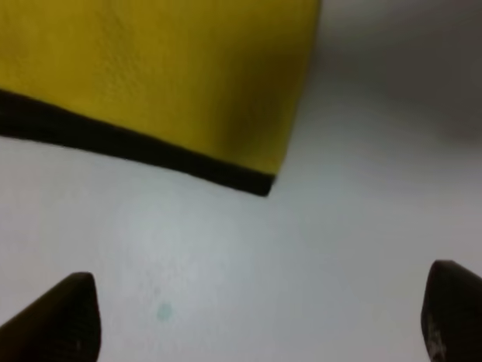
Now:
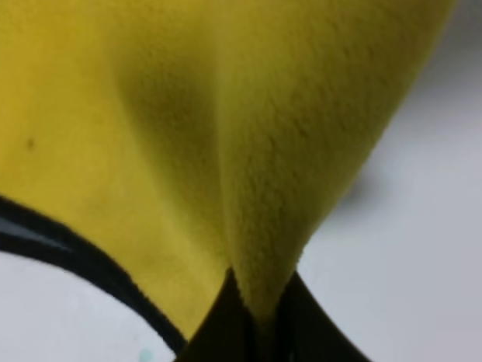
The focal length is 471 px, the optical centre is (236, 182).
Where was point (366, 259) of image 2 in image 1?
[393, 223]
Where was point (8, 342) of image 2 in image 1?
[22, 280]
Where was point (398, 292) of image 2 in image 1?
[423, 262]
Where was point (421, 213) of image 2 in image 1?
[454, 178]
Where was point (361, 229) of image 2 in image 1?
[390, 190]
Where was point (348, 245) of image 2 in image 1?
[375, 207]
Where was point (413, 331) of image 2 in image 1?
hidden
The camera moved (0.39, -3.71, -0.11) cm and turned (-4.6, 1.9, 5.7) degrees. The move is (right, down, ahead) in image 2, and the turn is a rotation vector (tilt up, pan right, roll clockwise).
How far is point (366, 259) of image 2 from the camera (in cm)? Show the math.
In image 1: (393, 223)
Lens distortion: small
With the camera's turn undone = (393, 223) rotated by (4.6, -1.9, -5.7) degrees = (377, 170)
Shift in y = 170 - 259 = -89 px
Pixels from centre = 170 - 182 = -12 px
Depth = (focal length * move down - pixels from centre * move ahead) / shift = (471 * (-3.71) - (-12) * (-0.11)) / (-89) = (-1747.41 - 1.32) / (-89) = -1748.73 / (-89) = 19.6 cm
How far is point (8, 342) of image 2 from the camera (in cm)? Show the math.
In image 1: (22, 280)
Lens distortion: small
With the camera's turn undone = (22, 280) rotated by (4.6, -1.9, -5.7) degrees = (15, 264)
Shift in y = 264 - 342 = -78 px
Pixels from centre = 264 - 182 = 82 px
Depth = (focal length * move down - pixels from centre * move ahead) / shift = (471 * (-3.71) - 82 * (-0.11)) / (-78) = (-1747.41 - (-9.02)) / (-78) = -1738.39 / (-78) = 22.3 cm
